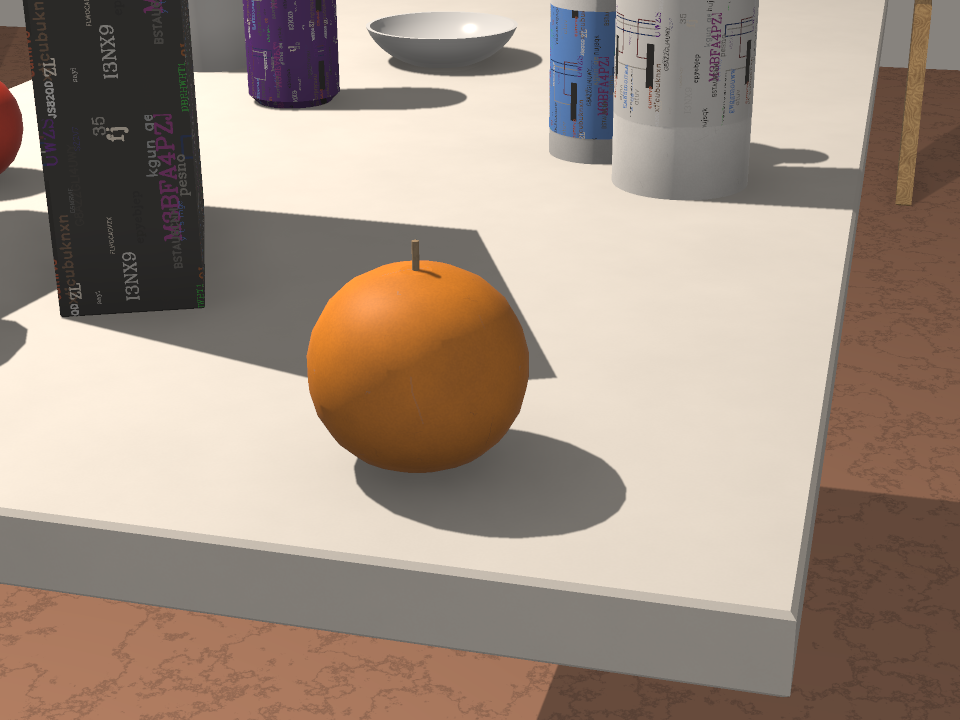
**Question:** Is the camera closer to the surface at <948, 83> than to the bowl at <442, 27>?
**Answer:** no

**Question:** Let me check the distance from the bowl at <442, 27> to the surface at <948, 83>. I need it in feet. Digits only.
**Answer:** 13.0

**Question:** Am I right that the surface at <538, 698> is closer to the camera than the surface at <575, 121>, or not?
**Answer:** no

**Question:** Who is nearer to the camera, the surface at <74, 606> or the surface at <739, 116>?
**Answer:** surface at <739, 116>

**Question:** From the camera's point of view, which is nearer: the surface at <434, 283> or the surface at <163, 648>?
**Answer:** surface at <434, 283>

